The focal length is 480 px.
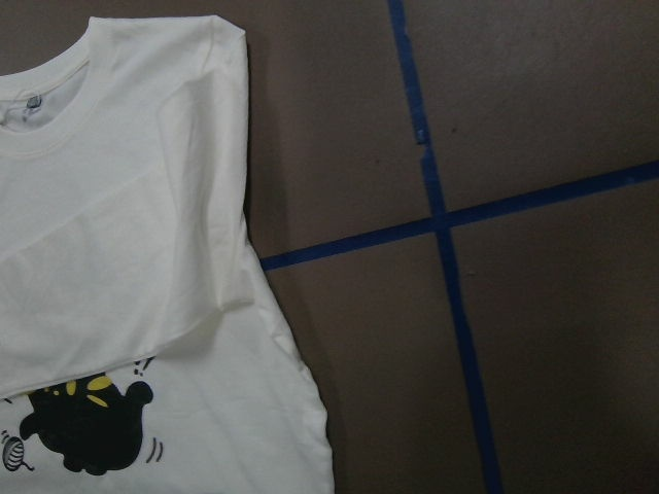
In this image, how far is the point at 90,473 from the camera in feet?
1.353

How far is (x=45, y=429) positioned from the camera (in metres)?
0.433

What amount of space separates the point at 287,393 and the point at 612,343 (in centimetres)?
21.6

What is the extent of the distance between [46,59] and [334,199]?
325 millimetres

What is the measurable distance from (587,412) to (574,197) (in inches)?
5.09

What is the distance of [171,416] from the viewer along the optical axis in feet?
1.262

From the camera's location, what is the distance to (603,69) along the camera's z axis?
0.285 metres

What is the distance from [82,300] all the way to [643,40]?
1.511 ft

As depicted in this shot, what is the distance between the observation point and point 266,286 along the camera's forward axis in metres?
0.359

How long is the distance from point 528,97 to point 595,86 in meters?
0.038

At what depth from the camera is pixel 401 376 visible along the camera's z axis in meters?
0.323

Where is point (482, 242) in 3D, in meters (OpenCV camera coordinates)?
(0.098, -0.002, 0.307)

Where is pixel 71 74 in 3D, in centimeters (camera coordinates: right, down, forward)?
(-23.9, -15.8, 43.8)

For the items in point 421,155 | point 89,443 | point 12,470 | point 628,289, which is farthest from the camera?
point 12,470

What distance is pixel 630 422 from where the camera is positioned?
276 mm

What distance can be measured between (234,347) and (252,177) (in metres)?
0.133

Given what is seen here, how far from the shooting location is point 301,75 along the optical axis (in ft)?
1.171

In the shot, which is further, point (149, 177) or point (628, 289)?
point (149, 177)

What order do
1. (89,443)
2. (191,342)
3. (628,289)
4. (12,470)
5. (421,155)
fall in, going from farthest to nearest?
(12,470), (89,443), (191,342), (421,155), (628,289)

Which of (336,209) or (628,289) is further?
(336,209)

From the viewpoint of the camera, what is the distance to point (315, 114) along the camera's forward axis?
1.153ft

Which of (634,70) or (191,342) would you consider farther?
(191,342)

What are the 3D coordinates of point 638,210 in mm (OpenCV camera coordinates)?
(180, -21, 278)
